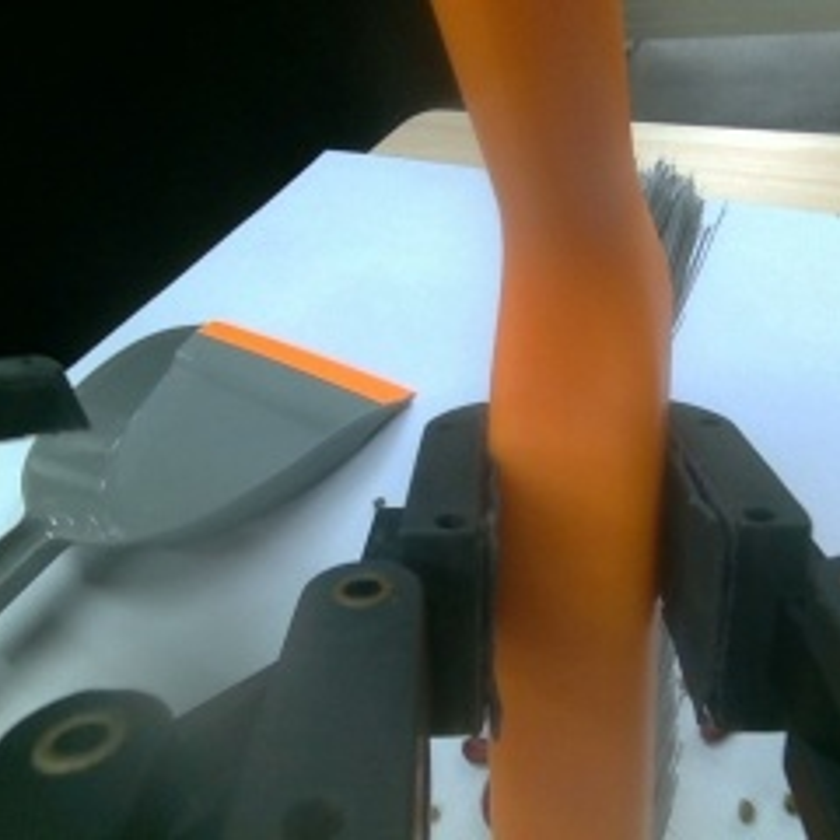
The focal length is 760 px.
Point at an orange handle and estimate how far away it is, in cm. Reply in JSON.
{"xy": [579, 397], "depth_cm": 8.3}
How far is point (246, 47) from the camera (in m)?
0.969
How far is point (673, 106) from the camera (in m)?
1.777
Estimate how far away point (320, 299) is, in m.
0.456
